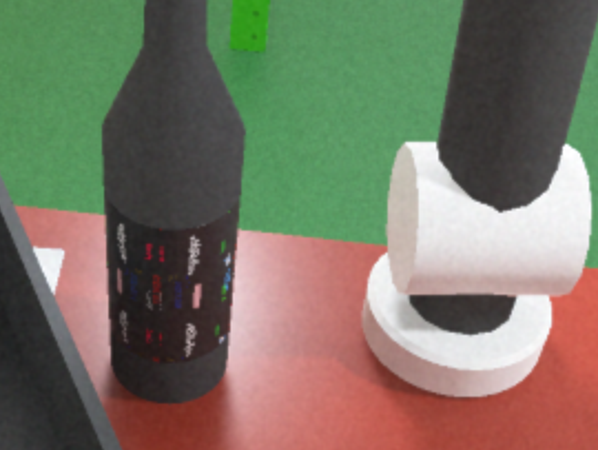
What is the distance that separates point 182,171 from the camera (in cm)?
56.5

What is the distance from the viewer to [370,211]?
2212 millimetres

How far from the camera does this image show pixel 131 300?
63.5cm

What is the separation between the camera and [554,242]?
2.140 feet

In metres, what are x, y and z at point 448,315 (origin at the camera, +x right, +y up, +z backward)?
(0.092, -0.057, -0.703)

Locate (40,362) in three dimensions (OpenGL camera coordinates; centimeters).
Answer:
(-14.9, -7.9, -63.6)

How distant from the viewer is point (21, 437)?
0.657 m

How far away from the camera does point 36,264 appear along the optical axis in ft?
1.974

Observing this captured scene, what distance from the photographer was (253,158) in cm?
229.7

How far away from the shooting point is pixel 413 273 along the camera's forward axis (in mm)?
654

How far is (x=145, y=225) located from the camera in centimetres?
59.0
